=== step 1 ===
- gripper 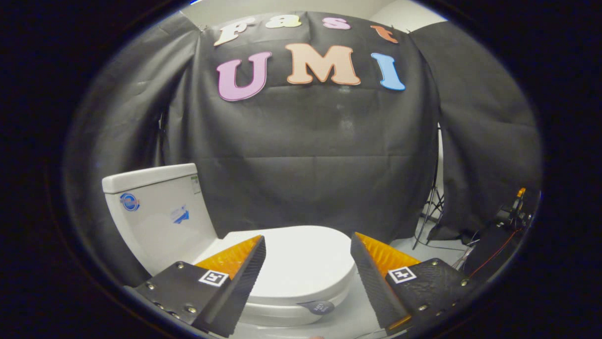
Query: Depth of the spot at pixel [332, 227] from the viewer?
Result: around 75.0 cm
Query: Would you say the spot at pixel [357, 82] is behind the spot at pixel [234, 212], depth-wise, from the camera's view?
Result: nope
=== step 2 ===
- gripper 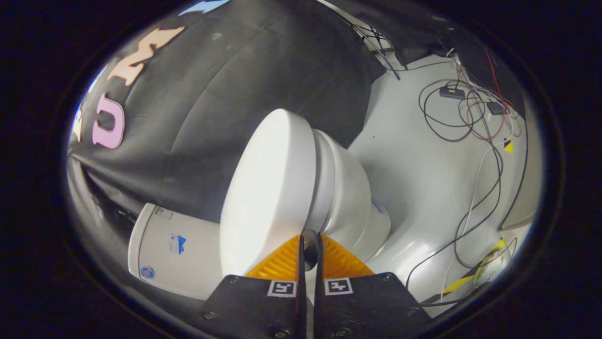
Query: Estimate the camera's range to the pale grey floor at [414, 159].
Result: around 45.4 cm
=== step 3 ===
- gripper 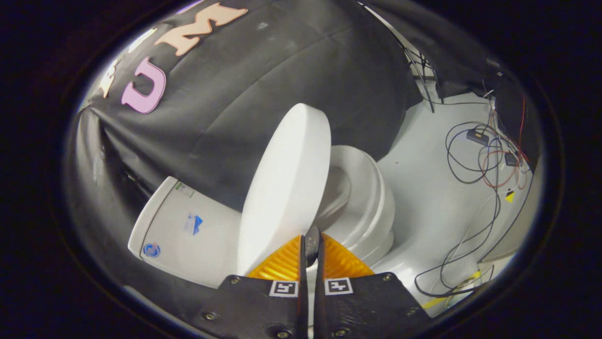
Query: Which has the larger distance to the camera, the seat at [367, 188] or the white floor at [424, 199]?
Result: the white floor
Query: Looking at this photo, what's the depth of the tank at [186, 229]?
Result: around 34.9 cm
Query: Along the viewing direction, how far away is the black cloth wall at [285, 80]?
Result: around 53.7 cm
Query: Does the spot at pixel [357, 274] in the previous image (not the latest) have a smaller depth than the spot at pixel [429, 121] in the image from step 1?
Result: yep
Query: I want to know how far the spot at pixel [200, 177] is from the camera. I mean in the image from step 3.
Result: around 76.0 cm
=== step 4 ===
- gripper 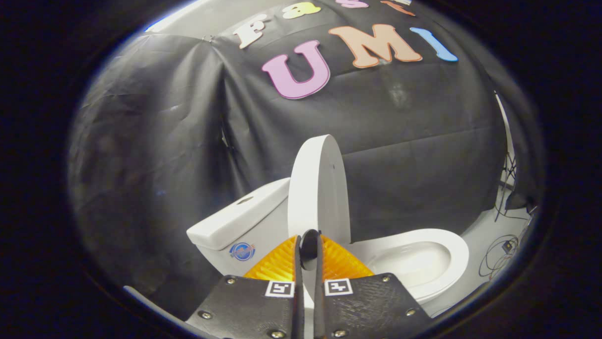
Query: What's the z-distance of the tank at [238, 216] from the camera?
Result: around 25.8 cm
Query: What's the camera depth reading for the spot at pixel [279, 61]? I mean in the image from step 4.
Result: around 66.0 cm
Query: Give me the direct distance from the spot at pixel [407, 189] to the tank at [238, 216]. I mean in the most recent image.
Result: around 67.5 cm
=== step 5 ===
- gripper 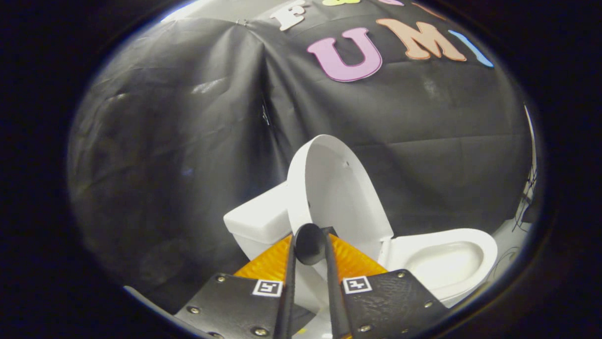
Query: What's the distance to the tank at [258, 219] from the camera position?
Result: around 18.5 cm
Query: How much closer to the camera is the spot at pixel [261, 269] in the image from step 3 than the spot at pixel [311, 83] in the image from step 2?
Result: 48.8 cm
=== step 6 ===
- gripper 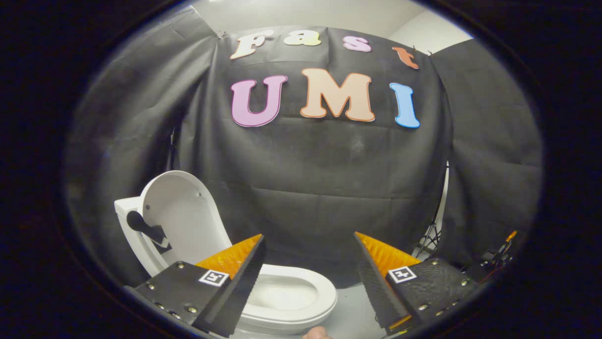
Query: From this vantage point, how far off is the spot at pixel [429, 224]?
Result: around 67.1 cm
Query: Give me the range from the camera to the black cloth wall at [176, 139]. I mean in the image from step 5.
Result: around 41.1 cm
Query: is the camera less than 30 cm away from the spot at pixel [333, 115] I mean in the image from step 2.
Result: nope
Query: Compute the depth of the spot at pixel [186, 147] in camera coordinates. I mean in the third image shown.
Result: around 64.6 cm
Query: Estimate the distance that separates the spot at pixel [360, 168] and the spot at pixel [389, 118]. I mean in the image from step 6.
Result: around 34.2 cm
